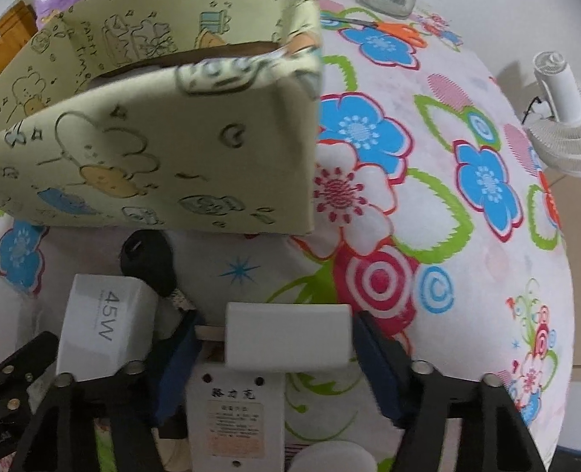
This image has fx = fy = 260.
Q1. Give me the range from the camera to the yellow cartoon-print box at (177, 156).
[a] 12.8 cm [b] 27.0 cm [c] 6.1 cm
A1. c

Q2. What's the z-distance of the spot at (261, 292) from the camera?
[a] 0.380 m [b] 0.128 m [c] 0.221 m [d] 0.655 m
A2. b

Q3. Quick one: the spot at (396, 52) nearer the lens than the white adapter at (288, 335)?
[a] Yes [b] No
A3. b

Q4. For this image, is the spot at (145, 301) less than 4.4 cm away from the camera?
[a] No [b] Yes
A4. a

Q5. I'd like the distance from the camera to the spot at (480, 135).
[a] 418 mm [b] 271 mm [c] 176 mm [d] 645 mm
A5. c

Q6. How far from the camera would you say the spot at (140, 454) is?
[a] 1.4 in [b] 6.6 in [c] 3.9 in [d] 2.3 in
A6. a

